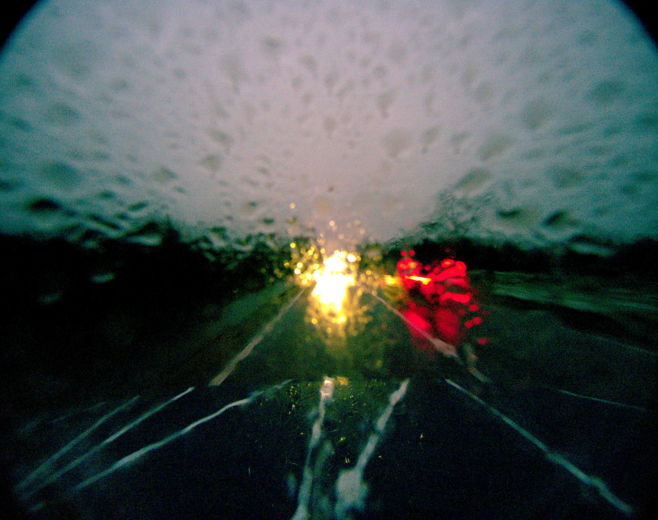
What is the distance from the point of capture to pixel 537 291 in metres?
18.2

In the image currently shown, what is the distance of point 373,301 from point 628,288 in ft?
83.0

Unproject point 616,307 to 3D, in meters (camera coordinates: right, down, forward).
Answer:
(14.95, 2.33, 12.06)

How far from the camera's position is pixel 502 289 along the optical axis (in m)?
19.4

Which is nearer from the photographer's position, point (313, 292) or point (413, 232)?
point (313, 292)

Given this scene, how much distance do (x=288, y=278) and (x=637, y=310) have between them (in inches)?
967

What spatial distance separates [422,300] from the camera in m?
7.67

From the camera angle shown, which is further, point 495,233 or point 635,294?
point 495,233

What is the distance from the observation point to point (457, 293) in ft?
22.7

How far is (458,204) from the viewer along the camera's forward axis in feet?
86.3

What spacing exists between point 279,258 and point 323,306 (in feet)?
77.2

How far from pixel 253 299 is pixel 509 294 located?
17.2 meters

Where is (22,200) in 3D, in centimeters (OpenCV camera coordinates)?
(-691, -139, 519)

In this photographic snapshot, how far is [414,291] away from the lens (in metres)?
8.19

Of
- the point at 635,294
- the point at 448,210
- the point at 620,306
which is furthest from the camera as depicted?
the point at 448,210

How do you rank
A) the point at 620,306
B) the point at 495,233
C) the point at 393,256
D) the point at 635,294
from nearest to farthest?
the point at 620,306, the point at 635,294, the point at 495,233, the point at 393,256

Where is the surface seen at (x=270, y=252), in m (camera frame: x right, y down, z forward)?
(-6.52, -1.07, 25.29)

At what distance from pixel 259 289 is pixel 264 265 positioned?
802 centimetres

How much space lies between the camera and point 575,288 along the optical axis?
2038cm

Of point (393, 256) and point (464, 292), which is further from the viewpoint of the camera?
point (393, 256)

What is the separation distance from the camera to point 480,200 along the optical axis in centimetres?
2518

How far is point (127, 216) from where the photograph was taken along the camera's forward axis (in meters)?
7.07

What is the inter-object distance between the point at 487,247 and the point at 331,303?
22.2 metres
